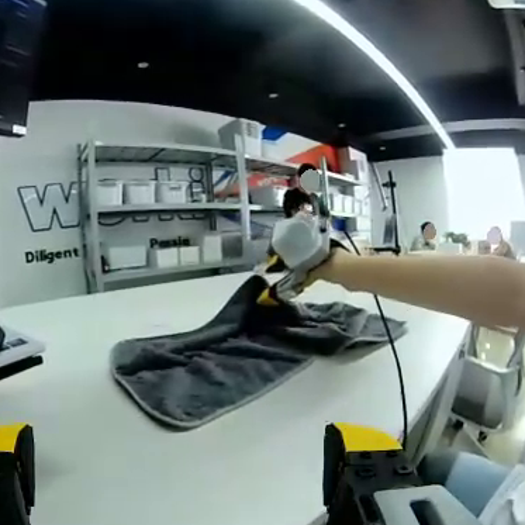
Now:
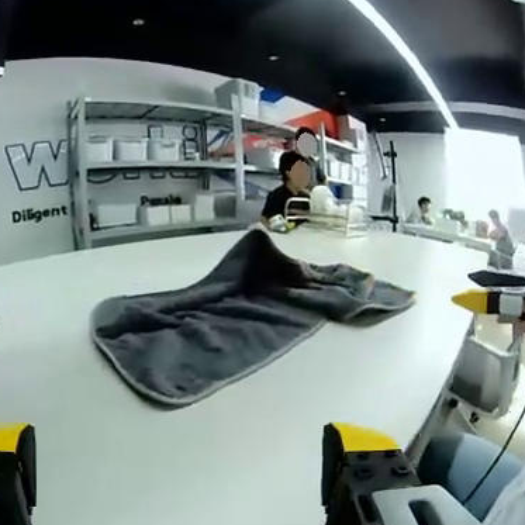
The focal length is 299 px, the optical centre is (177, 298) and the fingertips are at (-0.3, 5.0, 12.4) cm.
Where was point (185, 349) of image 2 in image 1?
[193, 383]
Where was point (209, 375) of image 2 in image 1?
[213, 403]
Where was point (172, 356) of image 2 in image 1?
[182, 389]
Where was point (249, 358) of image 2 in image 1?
[249, 389]
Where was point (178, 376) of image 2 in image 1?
[187, 404]
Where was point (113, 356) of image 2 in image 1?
[131, 389]
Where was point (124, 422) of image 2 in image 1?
[141, 445]
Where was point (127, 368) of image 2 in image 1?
[144, 398]
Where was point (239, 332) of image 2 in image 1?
[241, 369]
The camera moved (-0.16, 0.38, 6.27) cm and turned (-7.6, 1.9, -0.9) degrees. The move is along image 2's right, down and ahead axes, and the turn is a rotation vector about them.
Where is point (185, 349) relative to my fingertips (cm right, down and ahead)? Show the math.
Same point in image 1: (193, 383)
Lens distortion: small
Corrected for the turn = (193, 383) rotated by (7.6, -1.9, 0.9) degrees = (182, 342)
Parallax in y = 342 - 349 = -7 px, too small to triangulate
Estimated depth ≈ 33.8 cm
Right of the camera ≈ 0.8 cm
Down from the camera ≈ 5.9 cm
Offset = (right, down, depth) - fingertips = (0.8, 5.9, 33.8) - (-0.3, 5.0, 12.4) = (1.1, 0.9, 21.4) cm
Between the fingers? no
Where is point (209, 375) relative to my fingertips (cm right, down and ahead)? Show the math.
Same point in image 1: (213, 403)
Lens distortion: too large to triangulate
Estimated depth ≈ 29.4 cm
Right of the camera ≈ 3.2 cm
Down from the camera ≈ 7.8 cm
Offset = (right, down, depth) - fingertips = (3.2, 7.8, 29.4) - (-0.3, 5.0, 12.4) = (3.5, 2.8, 17.0) cm
Between the fingers? no
